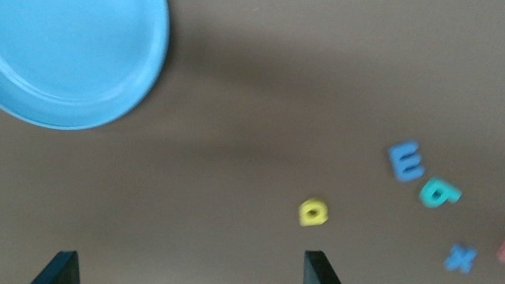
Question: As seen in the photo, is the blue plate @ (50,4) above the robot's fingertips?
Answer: Yes.

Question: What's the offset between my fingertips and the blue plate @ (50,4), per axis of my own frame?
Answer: Left 5.3 inches / up 5.6 inches / forward 7.1 inches.

